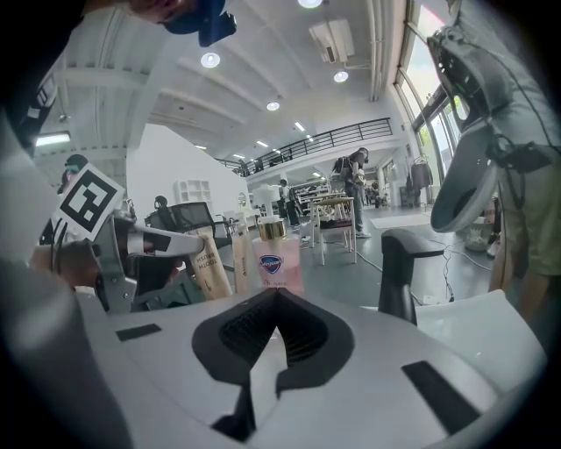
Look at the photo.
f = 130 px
farther from lens, point [170, 192] or point [341, 131] ... point [341, 131]
point [293, 230] range from camera (m) ... 3.49
closer to viewer point [333, 152] vs point [165, 162] ... point [165, 162]
est. distance point [333, 152] to point [341, 131] (m) ... 1.01
more distant: point [204, 188] or point [346, 277] ... point [204, 188]
